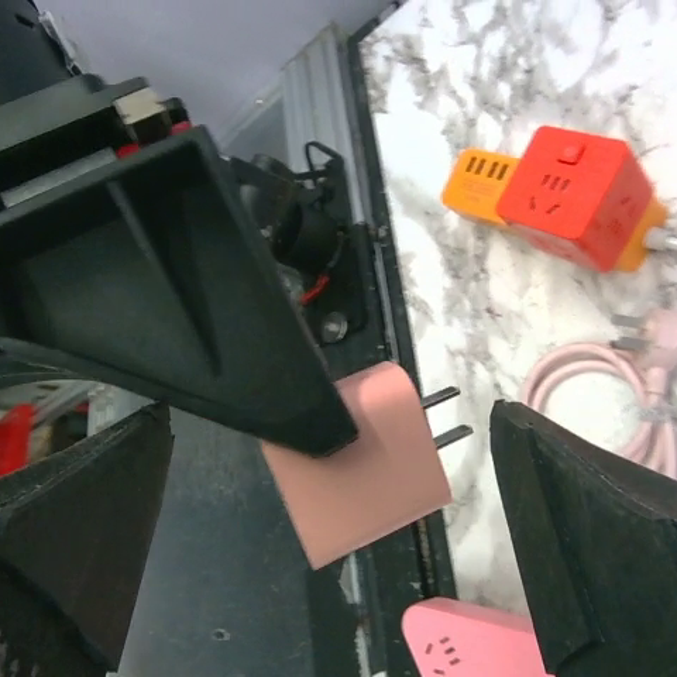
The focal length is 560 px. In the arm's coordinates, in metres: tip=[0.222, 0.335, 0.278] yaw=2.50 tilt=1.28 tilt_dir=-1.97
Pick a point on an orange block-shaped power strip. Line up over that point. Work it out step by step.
Orange block-shaped power strip: pixel (576, 198)
Going straight down, the gripper lands at: (335, 414)
Gap right in the image: about 0.023 m
Gap up in the image: about 0.141 m
Image right, in the arm's axes = (cos(yaw), sin(yaw)) = (cos(2.50), sin(2.50)) = (-0.801, 0.598)
Image up, in the arm's axes = (-sin(yaw), cos(yaw)) = (-0.598, -0.801)
Move = gap right * image right + gap up * image up = 0.023 * (-0.801, 0.598) + 0.141 * (-0.598, -0.801) = (-0.103, -0.099) m
Target = tip + move = (0.222, 0.335) + (-0.103, -0.099) = (0.119, 0.236) m
Distance to move = sqrt((-0.103)^2 + (-0.099)^2) = 0.143 m
Lined up before the move (within 0.02 m)? 0.143 >= 0.02, so no
